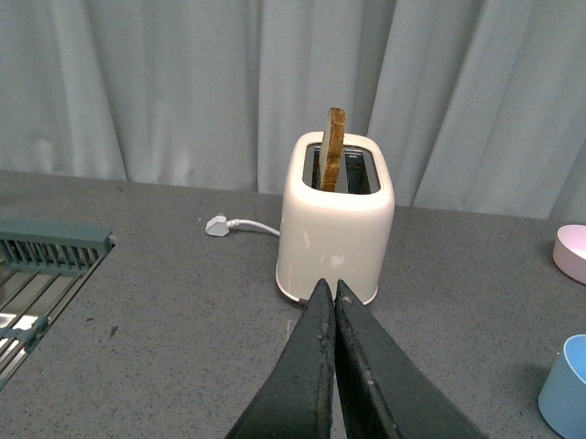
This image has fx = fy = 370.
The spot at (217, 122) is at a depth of 67 centimetres.
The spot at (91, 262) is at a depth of 60 centimetres.
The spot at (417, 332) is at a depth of 46 centimetres.
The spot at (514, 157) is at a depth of 64 centimetres.
